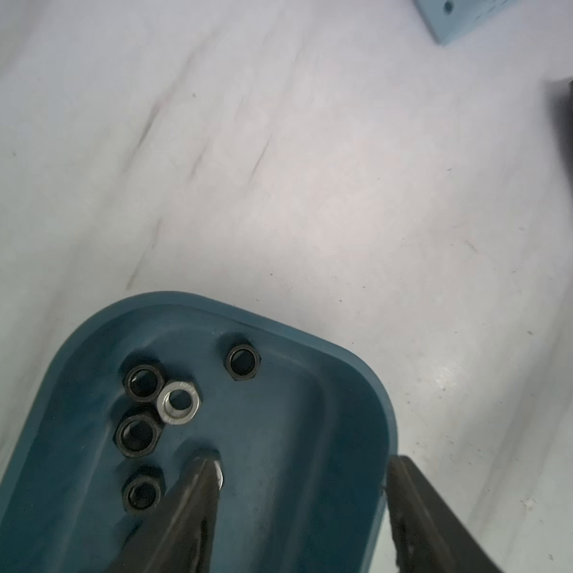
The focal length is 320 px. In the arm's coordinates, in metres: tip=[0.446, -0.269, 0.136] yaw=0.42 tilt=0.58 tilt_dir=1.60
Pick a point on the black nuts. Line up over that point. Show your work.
Black nuts: pixel (138, 435)
Where the gripper would land: (250, 384)
Offset right in the image: about -0.065 m
Offset up in the image: about -0.023 m
Image right, in the arm's axes = (cos(yaw), sin(yaw)) = (cos(0.42), sin(0.42)) = (0.913, 0.408)
Image up, in the arm's axes = (-sin(yaw), cos(yaw)) = (-0.408, 0.913)
Move = offset right * image right + offset up * image up = -0.065 * (0.913, 0.408) + (-0.023) * (-0.408, 0.913) = (-0.050, -0.048) m
Goal = tip + move = (0.446, -0.269) + (-0.050, -0.048) = (0.396, -0.317) m
Distance to move = sqrt((-0.050)^2 + (-0.048)^2) = 0.069 m
Lined up before moving (within 0.02 m)? 0.069 >= 0.02, so no
